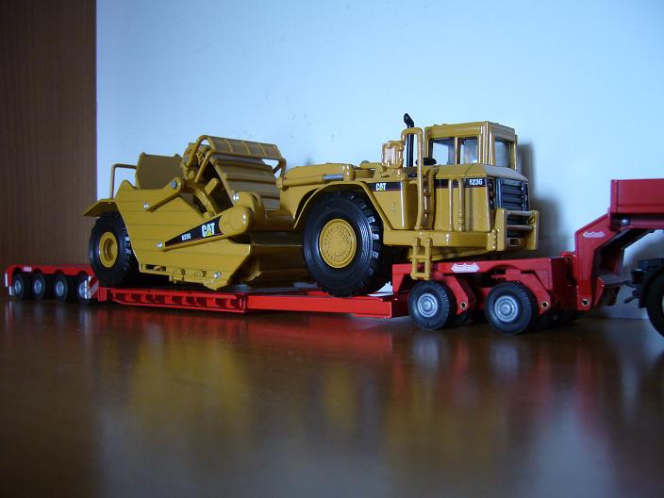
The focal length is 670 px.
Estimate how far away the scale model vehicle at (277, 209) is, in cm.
33.2
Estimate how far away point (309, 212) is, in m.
0.297
